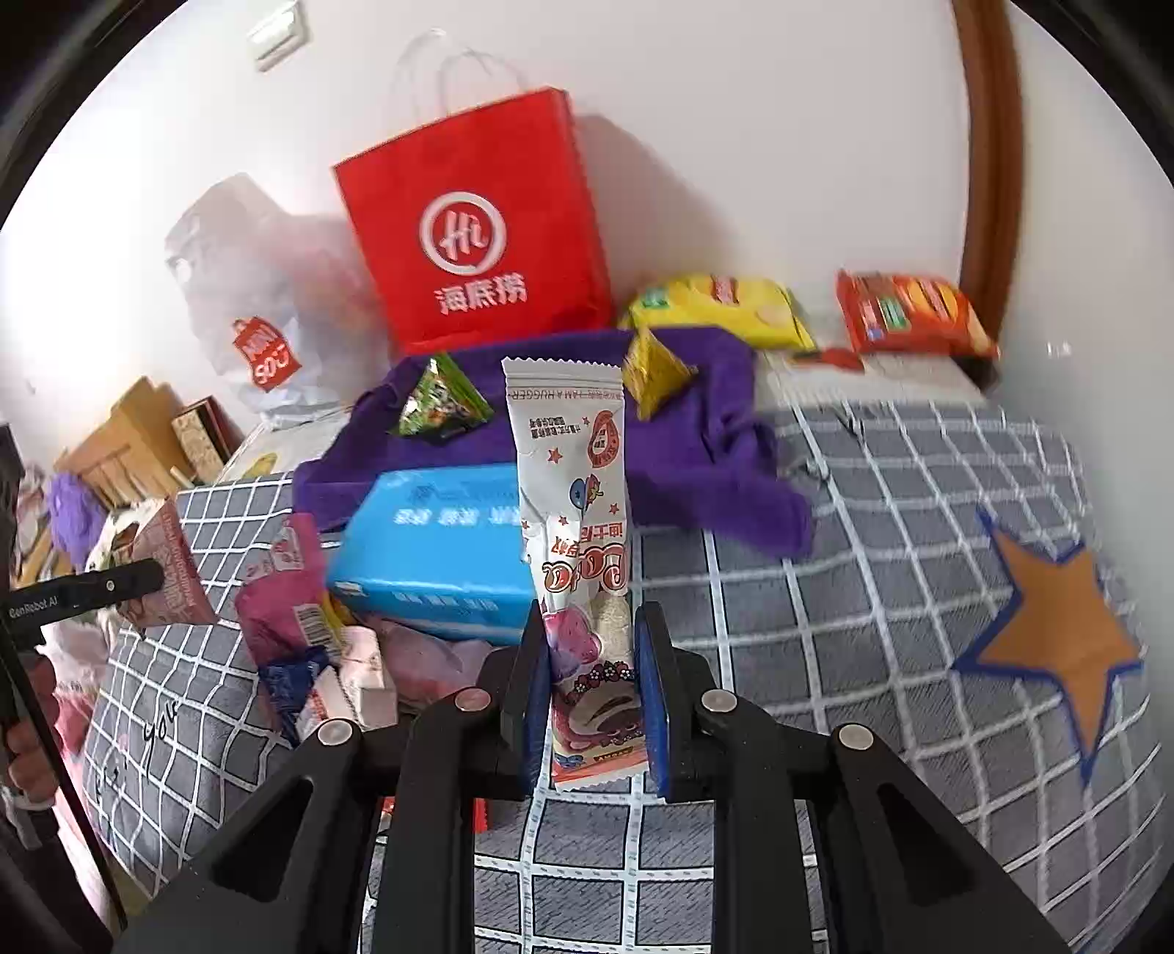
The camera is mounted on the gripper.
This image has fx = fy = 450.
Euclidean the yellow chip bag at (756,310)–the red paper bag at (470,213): 28 centimeters
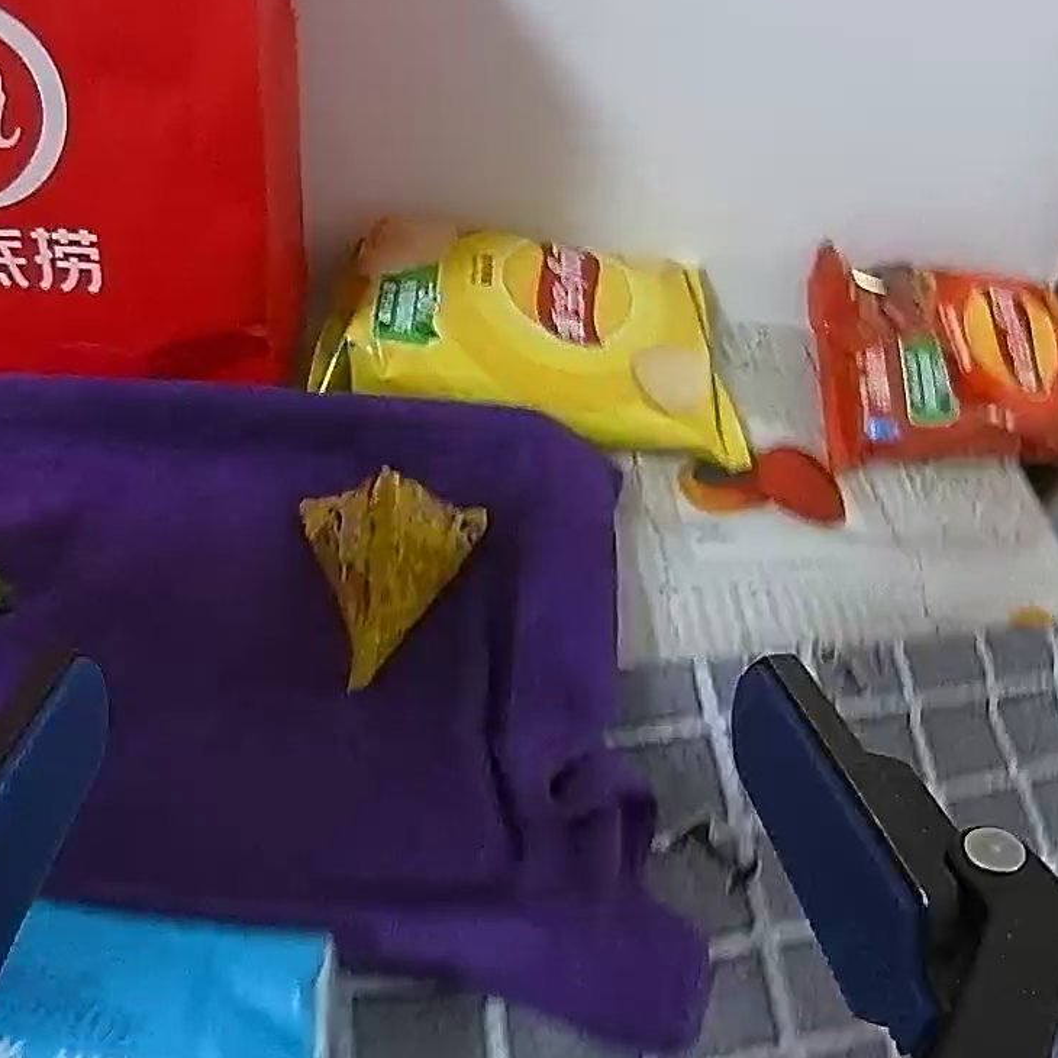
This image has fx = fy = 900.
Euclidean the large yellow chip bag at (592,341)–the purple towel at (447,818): 21 centimeters
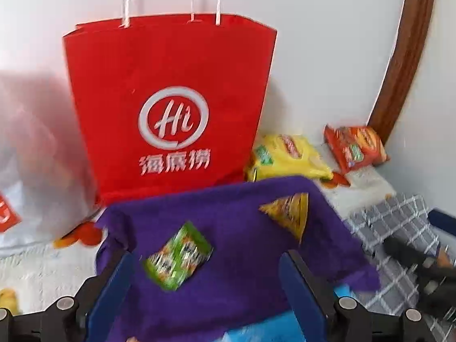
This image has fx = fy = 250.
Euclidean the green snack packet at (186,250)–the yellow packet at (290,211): 16 centimeters
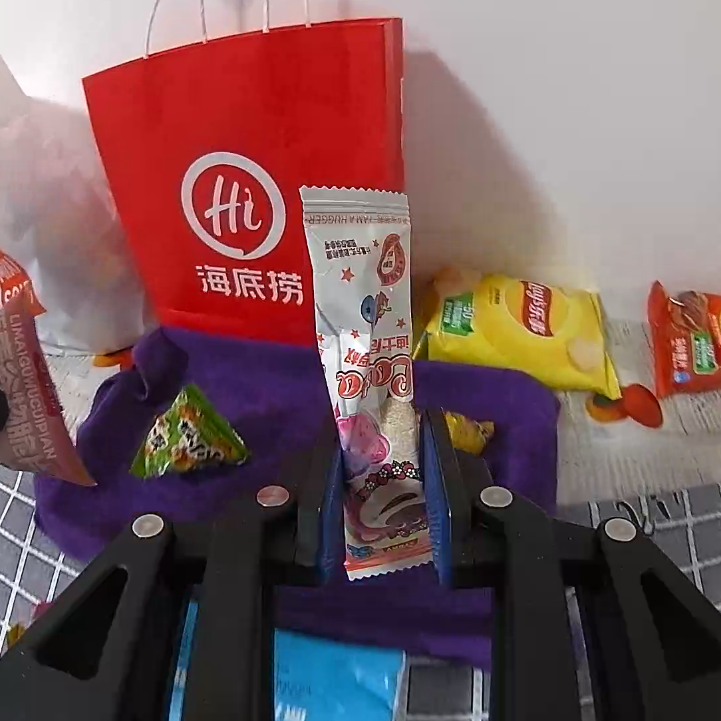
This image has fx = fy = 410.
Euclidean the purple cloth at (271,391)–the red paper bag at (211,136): 20 centimeters
